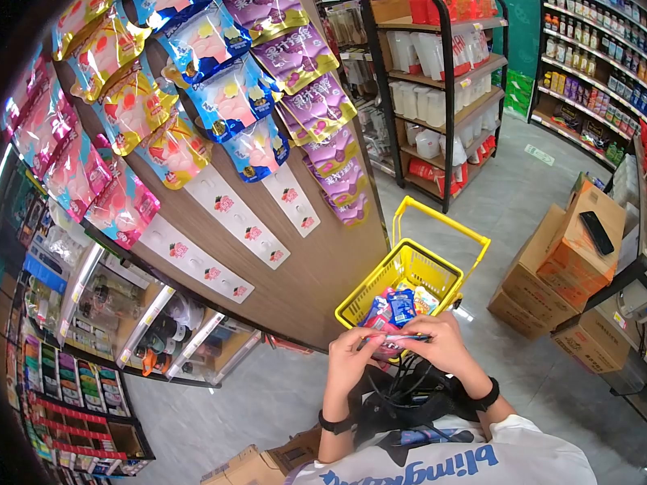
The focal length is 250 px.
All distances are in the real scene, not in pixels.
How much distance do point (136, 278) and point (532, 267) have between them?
1.60 meters

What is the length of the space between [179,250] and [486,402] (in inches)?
23.25

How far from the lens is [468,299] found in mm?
1247

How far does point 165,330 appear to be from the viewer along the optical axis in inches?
38.28

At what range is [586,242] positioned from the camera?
16.51 inches

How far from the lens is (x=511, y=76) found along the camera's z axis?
57.54 inches

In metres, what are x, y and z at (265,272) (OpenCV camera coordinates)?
(-0.146, 0.074, 0.610)

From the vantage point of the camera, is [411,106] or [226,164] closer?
[226,164]

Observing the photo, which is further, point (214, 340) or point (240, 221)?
point (214, 340)

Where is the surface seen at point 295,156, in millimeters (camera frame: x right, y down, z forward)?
(-59, -171, 475)

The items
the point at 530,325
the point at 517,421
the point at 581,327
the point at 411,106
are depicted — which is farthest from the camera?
the point at 411,106

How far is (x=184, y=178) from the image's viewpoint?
1.095 feet

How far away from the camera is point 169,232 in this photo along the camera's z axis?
391 mm

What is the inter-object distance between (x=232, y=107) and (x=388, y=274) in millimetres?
868

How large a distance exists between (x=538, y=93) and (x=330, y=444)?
9.785ft

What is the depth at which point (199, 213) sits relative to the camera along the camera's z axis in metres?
0.41

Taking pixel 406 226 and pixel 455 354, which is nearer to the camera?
pixel 455 354

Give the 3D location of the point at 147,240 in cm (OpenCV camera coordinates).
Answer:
(-32.2, -0.9, 37.1)

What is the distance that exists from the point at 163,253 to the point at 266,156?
0.851 feet

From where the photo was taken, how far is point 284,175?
1.596 ft

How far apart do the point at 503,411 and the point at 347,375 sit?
26.8cm

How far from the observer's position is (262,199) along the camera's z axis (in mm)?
483

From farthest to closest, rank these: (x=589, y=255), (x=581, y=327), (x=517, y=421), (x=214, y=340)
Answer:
(x=214, y=340), (x=581, y=327), (x=589, y=255), (x=517, y=421)
